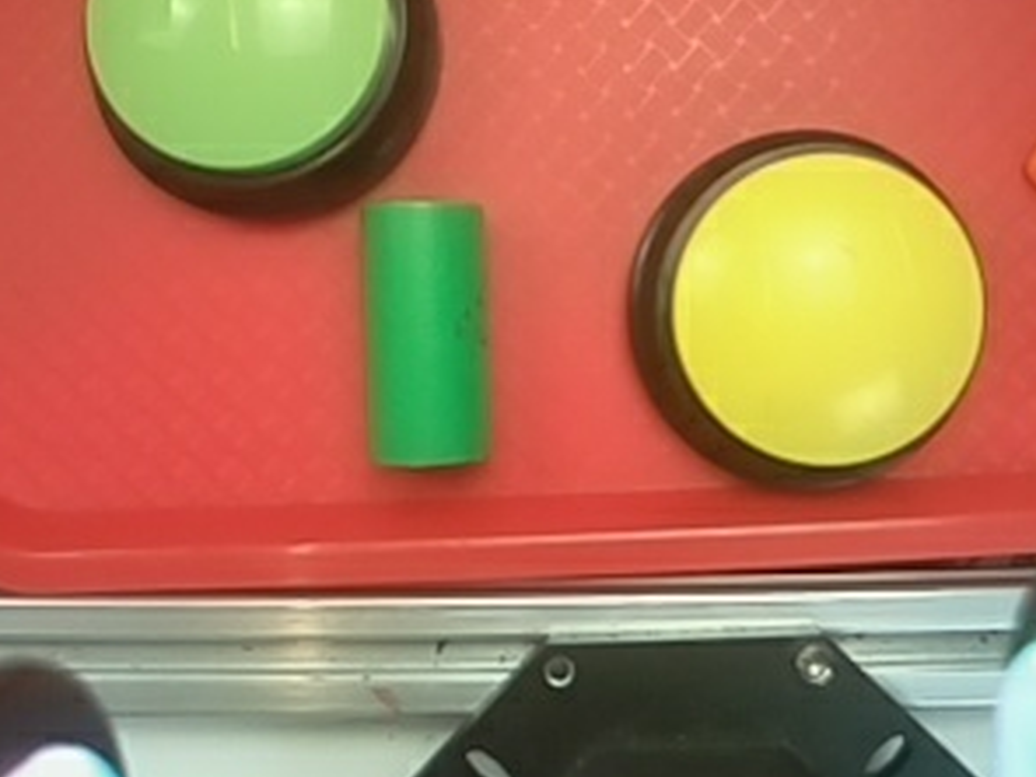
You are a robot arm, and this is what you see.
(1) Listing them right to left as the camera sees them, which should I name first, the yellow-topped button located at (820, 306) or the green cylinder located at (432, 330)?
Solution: the yellow-topped button
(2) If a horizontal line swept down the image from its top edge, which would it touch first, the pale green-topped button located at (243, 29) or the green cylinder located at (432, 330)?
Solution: the pale green-topped button
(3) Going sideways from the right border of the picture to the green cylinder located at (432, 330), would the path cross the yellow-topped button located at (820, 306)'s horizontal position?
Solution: yes
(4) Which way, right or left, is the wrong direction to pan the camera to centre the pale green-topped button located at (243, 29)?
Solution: right
